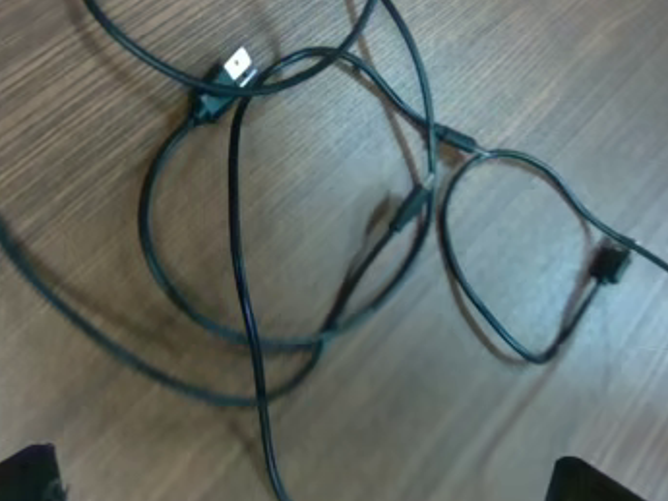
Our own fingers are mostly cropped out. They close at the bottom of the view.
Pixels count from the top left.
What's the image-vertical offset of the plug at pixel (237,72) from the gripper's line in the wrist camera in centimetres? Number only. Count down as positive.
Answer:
-3.2
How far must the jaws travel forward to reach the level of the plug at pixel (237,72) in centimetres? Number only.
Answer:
17.5
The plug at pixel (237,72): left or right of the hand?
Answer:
left
